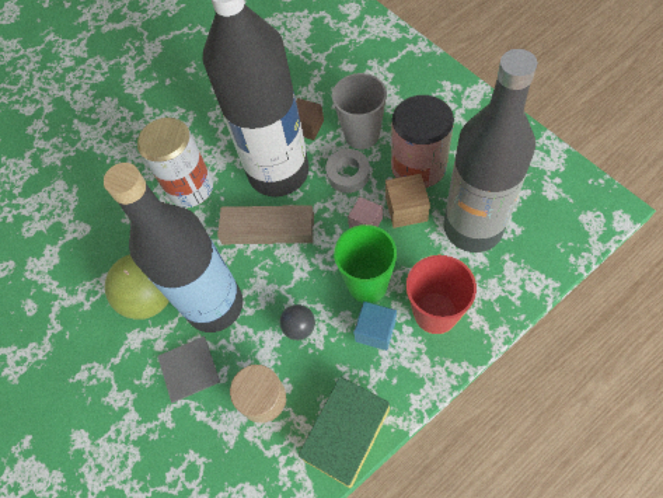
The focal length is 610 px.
**Taking 55 centimetres as the threshold, is the can at (421, 138) beyond it from the camera? (yes/no)**
Yes

**How far away from the viewer does the tile at (188, 369) sit? [centimetres]**
Approx. 73.0 centimetres

**Give me the depth of the point at (600, 184). [centimetres]**
Approx. 79.5 centimetres

**The point at (233, 234) is how far from the tile at (188, 369)? [centimetres]**
Approx. 17.6 centimetres

